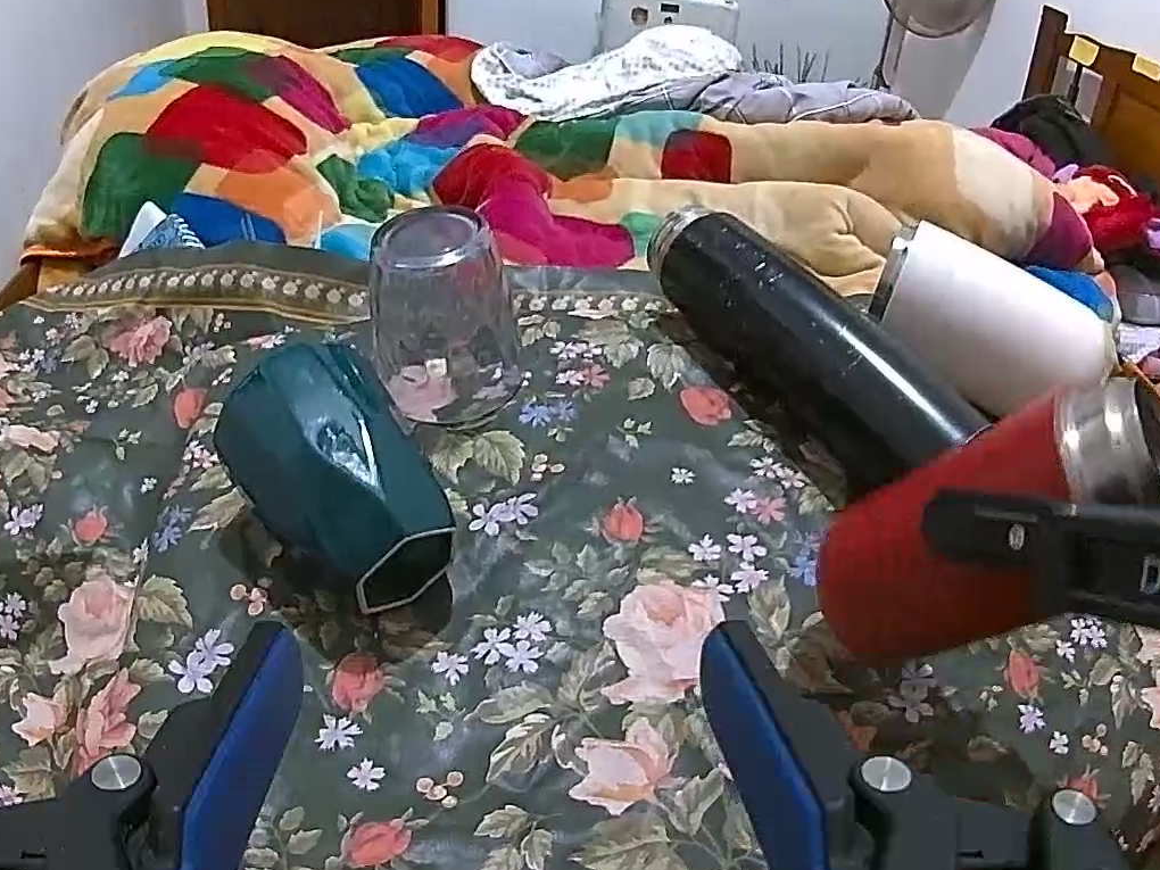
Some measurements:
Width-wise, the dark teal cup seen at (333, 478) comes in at 0.060 metres.
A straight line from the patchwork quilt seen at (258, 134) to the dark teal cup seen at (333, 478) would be 0.547 metres long.
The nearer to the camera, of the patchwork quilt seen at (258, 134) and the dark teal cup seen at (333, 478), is the dark teal cup.
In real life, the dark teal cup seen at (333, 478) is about 0.101 metres long.
